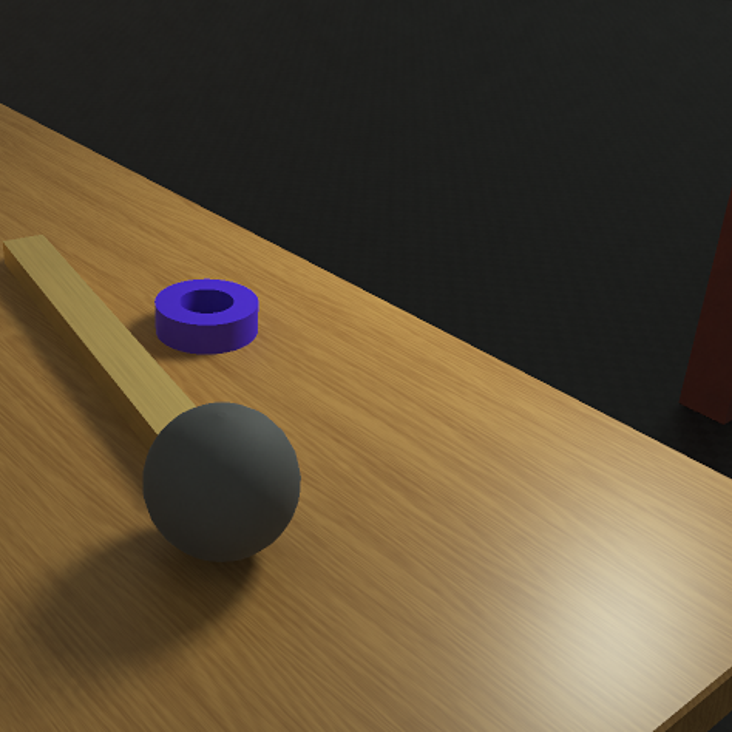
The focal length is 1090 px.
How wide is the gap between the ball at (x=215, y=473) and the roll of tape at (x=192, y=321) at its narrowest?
14 centimeters
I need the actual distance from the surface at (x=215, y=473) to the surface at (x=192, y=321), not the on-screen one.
20 centimeters
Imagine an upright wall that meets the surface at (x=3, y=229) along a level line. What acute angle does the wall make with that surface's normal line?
0 deg
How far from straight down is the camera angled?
61 deg
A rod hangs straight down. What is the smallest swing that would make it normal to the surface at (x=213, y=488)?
61 deg
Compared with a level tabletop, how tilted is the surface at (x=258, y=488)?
63 deg
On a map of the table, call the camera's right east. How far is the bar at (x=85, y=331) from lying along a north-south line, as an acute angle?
35 deg
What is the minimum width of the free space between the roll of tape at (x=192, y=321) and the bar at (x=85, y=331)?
2 centimeters
